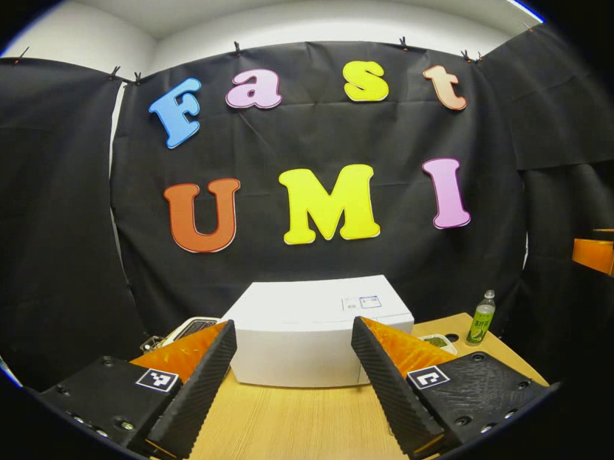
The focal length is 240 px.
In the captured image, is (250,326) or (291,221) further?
(291,221)

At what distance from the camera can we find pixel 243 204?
788mm

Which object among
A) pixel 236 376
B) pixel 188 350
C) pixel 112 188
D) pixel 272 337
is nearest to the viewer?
pixel 188 350

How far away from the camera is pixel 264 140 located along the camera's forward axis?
0.780m

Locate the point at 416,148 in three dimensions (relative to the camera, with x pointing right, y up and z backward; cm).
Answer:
(41.6, 34.2, -77.3)

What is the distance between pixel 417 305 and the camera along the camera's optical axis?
789mm

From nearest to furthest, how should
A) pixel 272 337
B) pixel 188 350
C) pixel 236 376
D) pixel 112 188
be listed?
pixel 188 350 → pixel 272 337 → pixel 236 376 → pixel 112 188

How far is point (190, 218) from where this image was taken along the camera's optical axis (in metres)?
0.771

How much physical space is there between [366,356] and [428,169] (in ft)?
2.750

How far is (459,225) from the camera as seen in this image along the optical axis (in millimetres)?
759

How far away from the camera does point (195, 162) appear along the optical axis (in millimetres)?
770

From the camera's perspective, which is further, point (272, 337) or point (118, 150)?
point (118, 150)

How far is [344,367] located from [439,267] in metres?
0.583

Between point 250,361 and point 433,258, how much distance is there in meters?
0.710

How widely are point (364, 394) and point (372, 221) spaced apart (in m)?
0.618

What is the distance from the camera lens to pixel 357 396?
40.3 centimetres

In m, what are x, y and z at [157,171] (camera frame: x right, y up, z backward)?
(-0.574, 0.252, -0.753)

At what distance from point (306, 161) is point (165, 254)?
643 millimetres

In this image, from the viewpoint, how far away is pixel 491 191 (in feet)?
2.319

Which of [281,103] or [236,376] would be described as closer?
[236,376]

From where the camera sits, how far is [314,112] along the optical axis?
778 mm

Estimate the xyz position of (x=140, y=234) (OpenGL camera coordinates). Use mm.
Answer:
(-630, -25, -733)

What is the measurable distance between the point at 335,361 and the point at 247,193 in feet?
2.112
